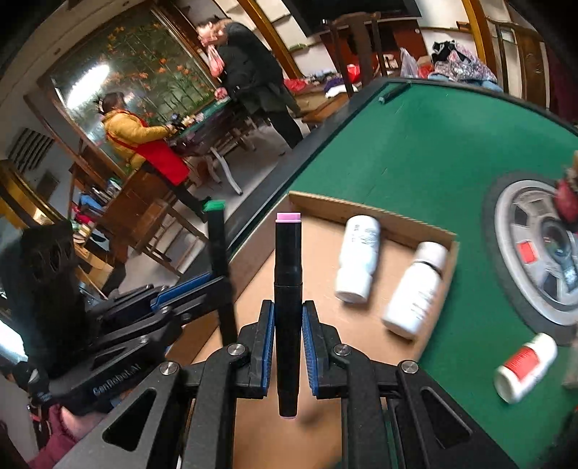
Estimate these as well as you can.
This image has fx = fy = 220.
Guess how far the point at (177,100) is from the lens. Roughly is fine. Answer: 86 inches.
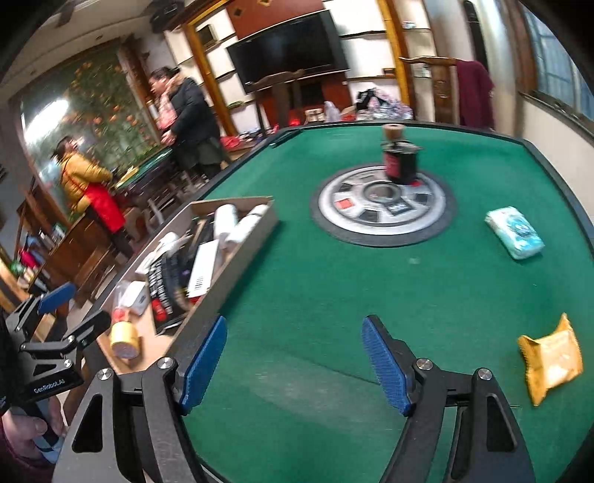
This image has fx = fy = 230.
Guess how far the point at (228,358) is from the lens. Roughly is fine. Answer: 8 inches.
